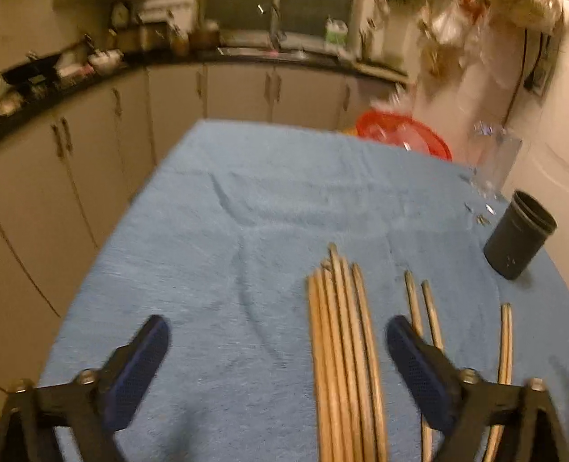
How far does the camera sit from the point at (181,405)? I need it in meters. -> 0.145m.
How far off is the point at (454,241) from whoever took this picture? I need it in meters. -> 0.324m.
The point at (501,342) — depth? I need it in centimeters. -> 20.3cm.
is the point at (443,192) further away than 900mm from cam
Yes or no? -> No.
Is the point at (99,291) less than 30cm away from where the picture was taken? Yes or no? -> Yes.
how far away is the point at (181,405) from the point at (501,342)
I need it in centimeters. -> 30.3cm.
